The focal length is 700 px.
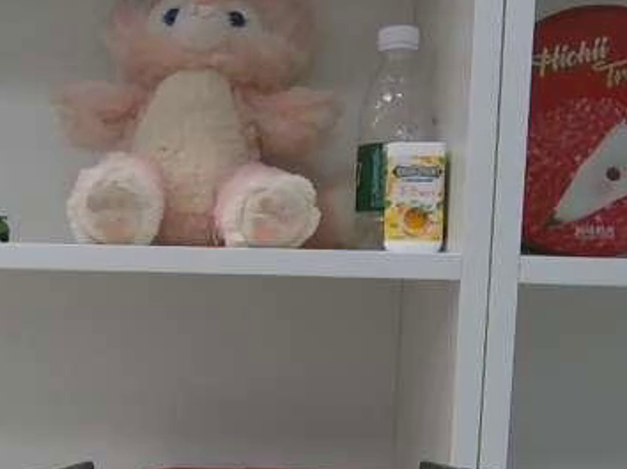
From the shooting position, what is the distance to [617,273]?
0.487 m

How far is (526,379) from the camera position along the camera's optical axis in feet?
2.377

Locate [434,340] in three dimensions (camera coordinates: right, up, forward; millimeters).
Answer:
(94, -84, 557)

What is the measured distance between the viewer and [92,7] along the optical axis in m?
0.712

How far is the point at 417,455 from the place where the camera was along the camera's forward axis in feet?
1.955

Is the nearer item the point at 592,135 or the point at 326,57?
the point at 592,135

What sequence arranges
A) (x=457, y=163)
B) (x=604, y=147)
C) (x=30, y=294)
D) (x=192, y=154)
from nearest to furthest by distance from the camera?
(x=457, y=163)
(x=192, y=154)
(x=604, y=147)
(x=30, y=294)

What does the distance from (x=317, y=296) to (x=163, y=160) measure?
0.742 feet

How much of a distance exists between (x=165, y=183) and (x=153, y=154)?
0.090ft

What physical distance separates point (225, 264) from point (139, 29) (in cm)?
27.4

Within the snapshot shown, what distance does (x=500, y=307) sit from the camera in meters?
0.482

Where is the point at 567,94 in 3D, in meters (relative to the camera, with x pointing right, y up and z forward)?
(0.217, 0.119, 0.653)

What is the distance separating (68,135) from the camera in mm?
607

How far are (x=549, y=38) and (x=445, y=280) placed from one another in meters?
0.260

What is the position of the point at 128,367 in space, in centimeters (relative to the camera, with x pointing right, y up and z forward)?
(-19.4, -13.9, 70.6)

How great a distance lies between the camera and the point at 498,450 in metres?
0.480

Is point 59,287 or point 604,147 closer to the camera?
point 604,147

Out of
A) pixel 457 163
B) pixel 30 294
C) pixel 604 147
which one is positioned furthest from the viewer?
pixel 30 294

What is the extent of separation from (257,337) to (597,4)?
0.458 meters

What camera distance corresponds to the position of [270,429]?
71.1 cm

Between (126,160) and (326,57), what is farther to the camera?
(326,57)

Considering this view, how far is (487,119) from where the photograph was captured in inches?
19.11

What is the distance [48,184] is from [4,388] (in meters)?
0.223
